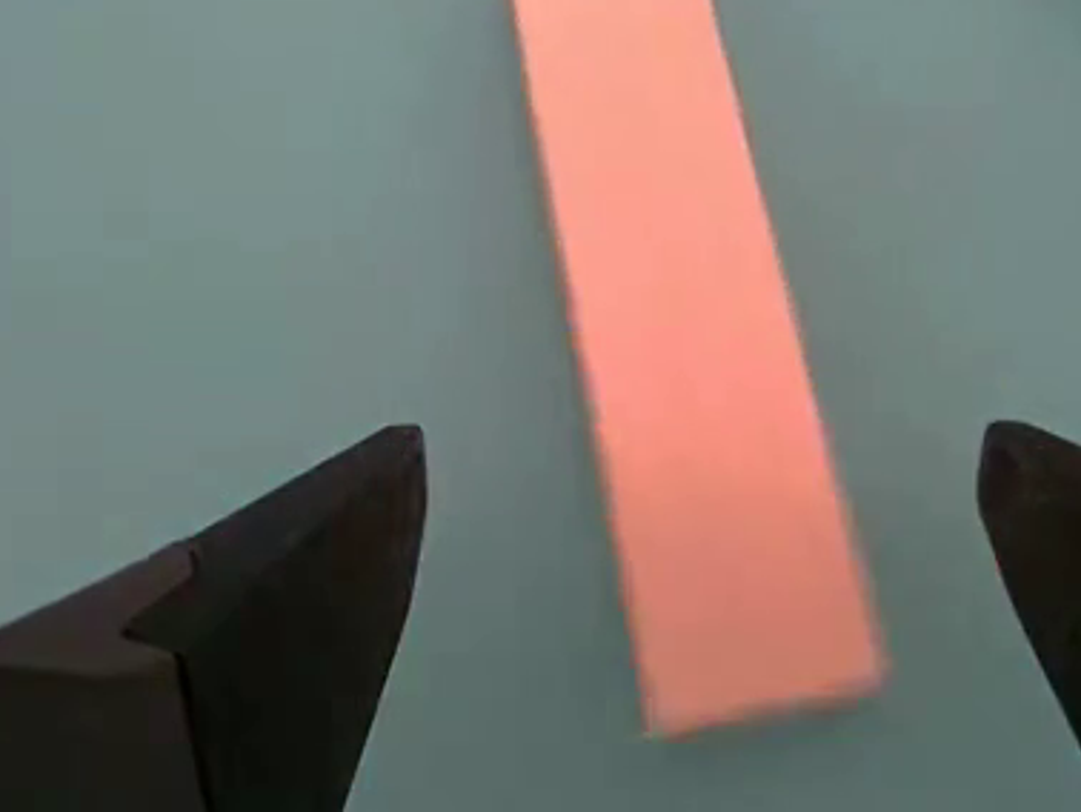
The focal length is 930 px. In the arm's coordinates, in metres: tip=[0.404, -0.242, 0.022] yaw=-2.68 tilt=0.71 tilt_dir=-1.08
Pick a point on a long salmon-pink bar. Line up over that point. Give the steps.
Long salmon-pink bar: at (693, 298)
Where the gripper would land: (692, 478)
Error right in the image ≈ 0.001 m
Error up in the image ≈ 0.025 m
Image right, in the arm's axes = (cos(yaw), sin(yaw)) = (cos(-2.68), sin(-2.68)) = (-0.895, -0.445)
Image up, in the arm's axes = (-sin(yaw), cos(yaw)) = (0.445, -0.895)
Move = error right · image right + error up · image up = 0.001 · (-0.895, -0.445) + 0.025 · (0.445, -0.895) = (0.010, -0.023) m
New position = tip + move = (0.404, -0.242) + (0.010, -0.023) = (0.414, -0.265) m
Distance to move = √(0.010² + (-0.023)²) = 0.025 m
Lined up to begin with (within 0.02 m)? 0.025 ≥ 0.02, so no
